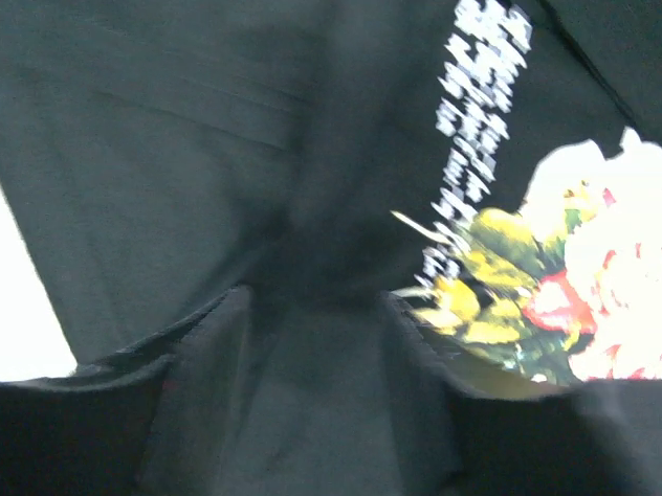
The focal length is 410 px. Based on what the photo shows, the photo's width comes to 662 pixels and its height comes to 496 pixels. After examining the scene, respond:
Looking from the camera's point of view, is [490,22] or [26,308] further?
[26,308]

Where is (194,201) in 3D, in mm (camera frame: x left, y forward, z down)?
(55, 166, -19)

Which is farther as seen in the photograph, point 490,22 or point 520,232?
point 520,232

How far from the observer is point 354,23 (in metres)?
0.144

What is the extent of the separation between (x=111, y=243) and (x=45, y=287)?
39mm

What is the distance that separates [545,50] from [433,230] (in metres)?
0.077

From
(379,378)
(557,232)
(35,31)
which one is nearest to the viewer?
(35,31)

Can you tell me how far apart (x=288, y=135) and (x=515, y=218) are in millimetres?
99

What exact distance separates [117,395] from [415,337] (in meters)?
0.064

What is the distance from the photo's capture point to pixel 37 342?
0.616 feet

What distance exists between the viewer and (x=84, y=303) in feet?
0.593

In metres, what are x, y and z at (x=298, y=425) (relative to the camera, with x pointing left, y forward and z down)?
(0.017, 0.208, 0.091)

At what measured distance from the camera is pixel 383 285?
18.1 cm

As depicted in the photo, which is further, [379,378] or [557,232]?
[379,378]

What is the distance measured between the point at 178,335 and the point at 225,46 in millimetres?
105

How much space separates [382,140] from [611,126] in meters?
0.090

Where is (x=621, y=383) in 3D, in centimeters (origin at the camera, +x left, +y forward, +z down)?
(-2.4, 3.3, 1.1)

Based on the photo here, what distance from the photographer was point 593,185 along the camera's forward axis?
16.7cm

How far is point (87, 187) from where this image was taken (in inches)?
6.40

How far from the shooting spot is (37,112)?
15.2 centimetres

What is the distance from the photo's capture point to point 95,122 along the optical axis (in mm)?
154

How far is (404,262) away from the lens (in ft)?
0.579

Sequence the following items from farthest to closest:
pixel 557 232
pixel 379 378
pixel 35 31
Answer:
pixel 379 378 → pixel 557 232 → pixel 35 31
